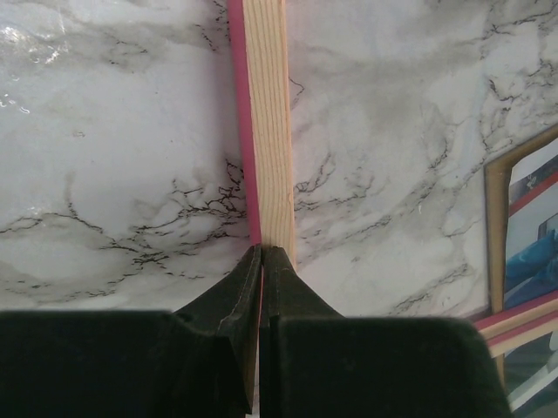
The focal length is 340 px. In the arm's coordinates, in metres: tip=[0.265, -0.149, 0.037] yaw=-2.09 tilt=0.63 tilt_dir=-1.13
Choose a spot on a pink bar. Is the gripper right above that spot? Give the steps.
Pink bar: pixel (245, 91)
Where the gripper would land: (250, 235)
Error right in the picture ≈ -0.002 m
Error up in the picture ≈ 0.068 m
Picture right, in the arm's axes = (cos(yaw), sin(yaw)) = (cos(-2.09), sin(-2.09)) = (-0.496, -0.868)
Picture up, in the arm's axes = (-sin(yaw), cos(yaw)) = (0.868, -0.496)
Move = error right × picture right + error up × picture up = -0.002 × (-0.496, -0.868) + 0.068 × (0.868, -0.496) = (0.060, -0.032) m
New position = tip + move = (0.265, -0.149) + (0.060, -0.032) = (0.325, -0.181) m
Length of the move = √(0.060² + (-0.032)²) = 0.068 m
Lined up (within 0.02 m)? 0.068 ≥ 0.02, so no
